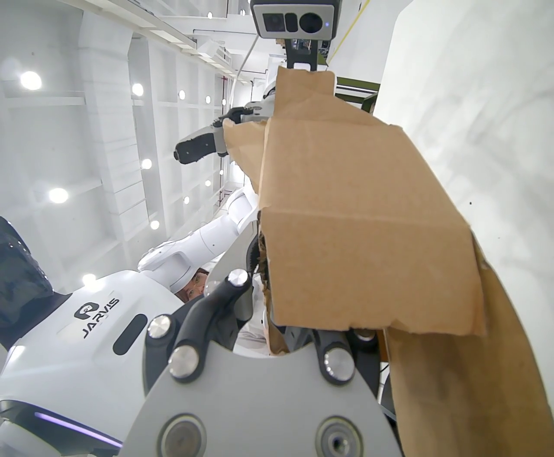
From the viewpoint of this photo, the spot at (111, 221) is 4.006 metres away.
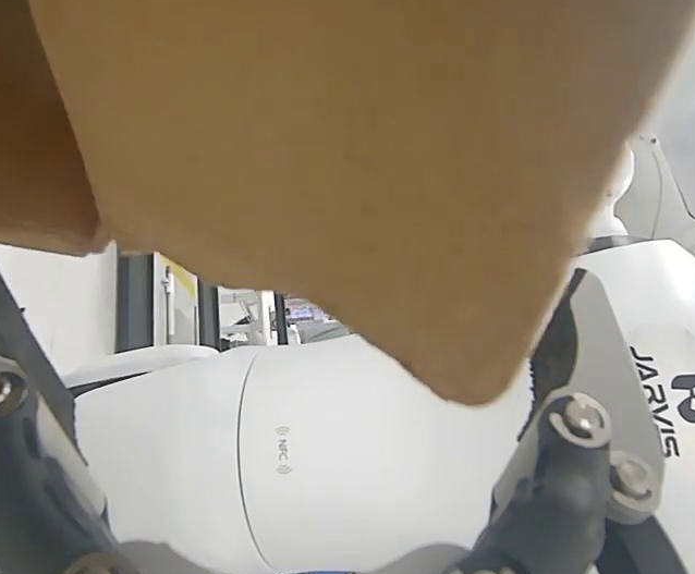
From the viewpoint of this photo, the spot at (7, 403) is 0.072 metres away.
